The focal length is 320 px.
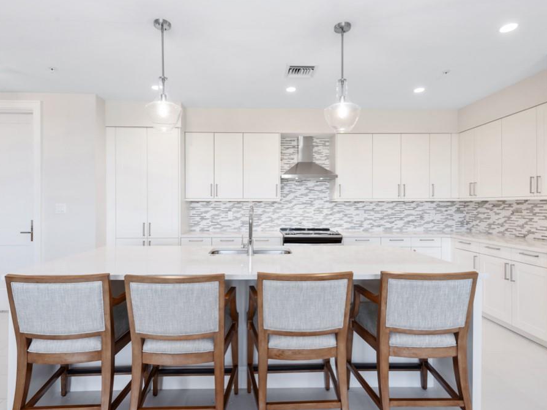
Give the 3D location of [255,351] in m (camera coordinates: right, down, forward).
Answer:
(-0.13, 1.01, 2.23)

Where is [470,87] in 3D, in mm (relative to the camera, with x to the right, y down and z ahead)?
(2205, -1318, 3635)

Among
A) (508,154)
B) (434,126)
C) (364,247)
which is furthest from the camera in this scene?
(434,126)

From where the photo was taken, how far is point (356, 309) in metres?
2.09

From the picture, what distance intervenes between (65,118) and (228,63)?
223cm

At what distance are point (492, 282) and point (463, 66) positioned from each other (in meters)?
2.31

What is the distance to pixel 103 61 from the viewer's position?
2.91 meters

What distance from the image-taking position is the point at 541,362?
2681mm

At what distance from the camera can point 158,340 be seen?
1.63 meters

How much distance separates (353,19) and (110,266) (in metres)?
2.30

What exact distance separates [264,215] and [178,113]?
2.67 meters

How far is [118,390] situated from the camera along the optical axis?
2201 mm

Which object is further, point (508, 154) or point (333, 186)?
point (333, 186)

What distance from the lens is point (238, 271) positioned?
6.07 ft

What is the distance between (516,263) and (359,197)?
191cm

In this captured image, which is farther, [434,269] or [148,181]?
[148,181]

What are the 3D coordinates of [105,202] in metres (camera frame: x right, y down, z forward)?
(-2.15, -0.03, 4.10)

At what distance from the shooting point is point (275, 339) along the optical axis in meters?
1.68

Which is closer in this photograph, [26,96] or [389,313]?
[389,313]

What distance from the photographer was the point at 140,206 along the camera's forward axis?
4143mm

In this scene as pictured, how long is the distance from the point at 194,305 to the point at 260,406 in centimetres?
63

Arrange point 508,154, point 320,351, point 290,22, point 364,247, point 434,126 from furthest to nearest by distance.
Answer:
point 434,126 > point 508,154 > point 364,247 > point 290,22 > point 320,351

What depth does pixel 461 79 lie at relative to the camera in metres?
3.38
